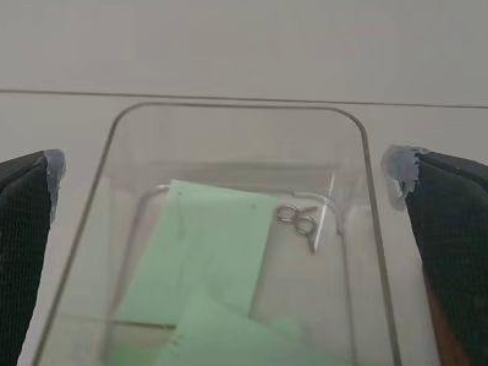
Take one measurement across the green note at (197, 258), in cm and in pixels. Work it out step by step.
Actual size ≈ 5.4 cm
Edge pixels: (147, 246), (259, 274)
Size in pixels = √((259 - 147)² + (274 - 246)²) = 115 px
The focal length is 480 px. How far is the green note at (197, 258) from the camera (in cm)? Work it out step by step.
Depth = focal length × actual size / size in pixels = 480 × 5.4 / 115 = 22.5 cm
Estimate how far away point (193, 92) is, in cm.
30.2
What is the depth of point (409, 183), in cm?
9.6
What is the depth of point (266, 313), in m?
0.20
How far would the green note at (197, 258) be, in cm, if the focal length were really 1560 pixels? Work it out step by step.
Depth = focal length × actual size / size in pixels = 1560 × 5.4 / 115 = 73.3 cm
